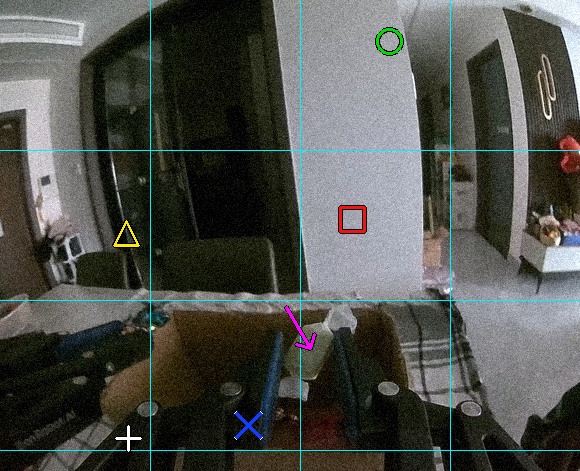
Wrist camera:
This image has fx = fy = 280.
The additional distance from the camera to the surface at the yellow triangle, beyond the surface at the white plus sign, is 173.4 cm.
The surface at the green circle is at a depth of 97.9 cm.
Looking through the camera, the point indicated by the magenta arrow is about 11.2 cm away.
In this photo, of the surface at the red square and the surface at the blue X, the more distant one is the surface at the red square.
